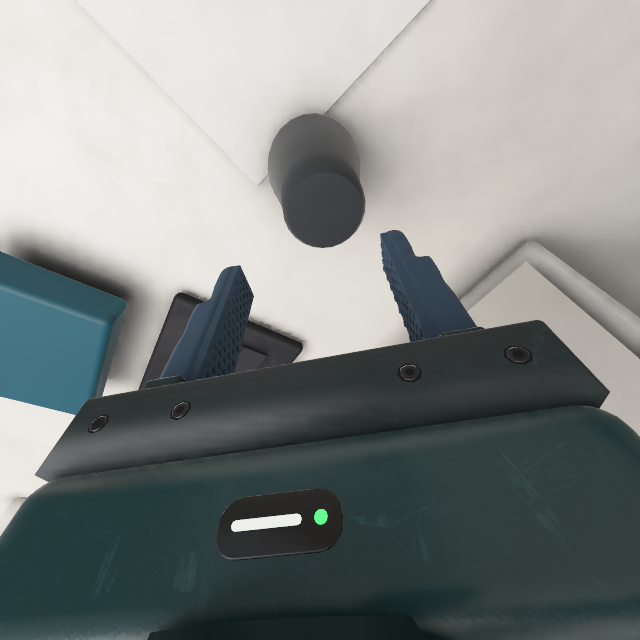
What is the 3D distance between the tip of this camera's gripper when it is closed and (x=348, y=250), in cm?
19.8

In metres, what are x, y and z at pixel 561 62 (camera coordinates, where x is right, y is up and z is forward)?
(0.194, 0.207, 0.238)

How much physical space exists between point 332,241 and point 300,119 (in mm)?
113

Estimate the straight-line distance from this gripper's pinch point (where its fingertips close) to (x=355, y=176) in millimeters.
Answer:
81

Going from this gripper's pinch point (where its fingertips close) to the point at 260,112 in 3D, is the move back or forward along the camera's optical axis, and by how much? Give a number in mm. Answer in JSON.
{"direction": "forward", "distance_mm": 101}

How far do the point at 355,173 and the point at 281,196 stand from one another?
5.3 cm

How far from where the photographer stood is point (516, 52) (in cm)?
23.3

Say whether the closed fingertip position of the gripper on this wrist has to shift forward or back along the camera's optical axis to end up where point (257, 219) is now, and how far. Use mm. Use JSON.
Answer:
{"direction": "forward", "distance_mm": 162}

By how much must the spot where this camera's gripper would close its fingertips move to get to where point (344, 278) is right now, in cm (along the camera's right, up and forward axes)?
(3.4, 2.4, 21.1)

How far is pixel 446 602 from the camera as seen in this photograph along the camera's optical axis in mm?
34

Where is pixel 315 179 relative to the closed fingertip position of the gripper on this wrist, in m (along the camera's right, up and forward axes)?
(0.001, 0.059, 0.030)

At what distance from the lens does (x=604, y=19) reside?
223 mm

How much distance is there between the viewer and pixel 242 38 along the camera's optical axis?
0.727 feet

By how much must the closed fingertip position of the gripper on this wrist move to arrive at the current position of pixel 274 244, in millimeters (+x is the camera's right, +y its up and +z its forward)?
(-47, 57, 180)

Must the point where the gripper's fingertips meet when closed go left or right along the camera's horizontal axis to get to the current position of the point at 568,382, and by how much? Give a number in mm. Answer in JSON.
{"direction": "right", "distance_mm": 46}

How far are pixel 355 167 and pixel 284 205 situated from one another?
0.218 feet

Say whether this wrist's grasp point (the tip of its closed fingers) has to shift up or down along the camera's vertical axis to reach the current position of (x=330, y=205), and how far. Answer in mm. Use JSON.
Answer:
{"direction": "up", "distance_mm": 47}

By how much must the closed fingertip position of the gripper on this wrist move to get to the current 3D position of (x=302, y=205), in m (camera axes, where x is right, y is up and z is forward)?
(-0.008, 0.047, 0.040)

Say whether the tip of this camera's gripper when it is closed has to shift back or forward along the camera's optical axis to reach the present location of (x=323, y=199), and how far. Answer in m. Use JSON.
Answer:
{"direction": "forward", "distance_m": 0.039}

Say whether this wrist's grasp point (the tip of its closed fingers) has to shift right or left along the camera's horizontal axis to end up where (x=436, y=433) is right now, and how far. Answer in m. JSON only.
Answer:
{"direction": "right", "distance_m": 0.023}
